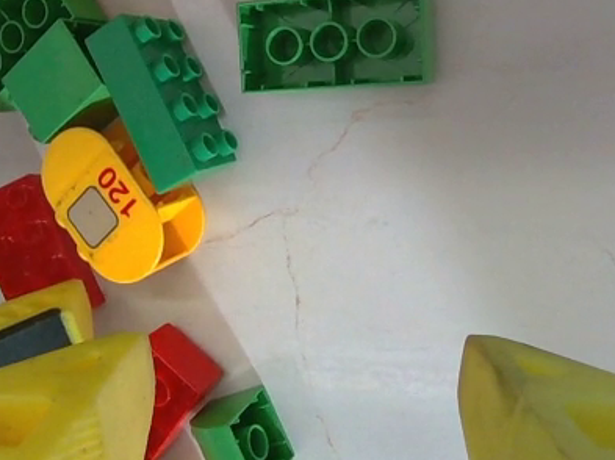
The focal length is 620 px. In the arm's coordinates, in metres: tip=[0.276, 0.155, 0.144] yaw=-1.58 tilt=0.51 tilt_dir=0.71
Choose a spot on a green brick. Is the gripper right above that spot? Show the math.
Green brick: pixel (370, 35)
Going straight down, the gripper lands at: (435, 210)
Offset right in the picture ≈ -0.020 m
Offset up in the picture ≈ 0.060 m
Picture right, in the arm's axes = (cos(yaw), sin(yaw)) = (cos(-1.58), sin(-1.58)) = (-0.009, -1.000)
Picture up, in the arm's axes = (-sin(yaw), cos(yaw)) = (1.000, -0.009)
Move = offset right × picture right + offset up × picture up = -0.020 × (-0.009, -1.000) + 0.060 × (1.000, -0.009) = (0.060, 0.019) m
Target = tip + move = (0.276, 0.155) + (0.060, 0.019) = (0.336, 0.174) m
Length of the move = √(0.060² + 0.019²) = 0.063 m
Lined up (within 0.02 m)? 0.063 ≥ 0.02, so no
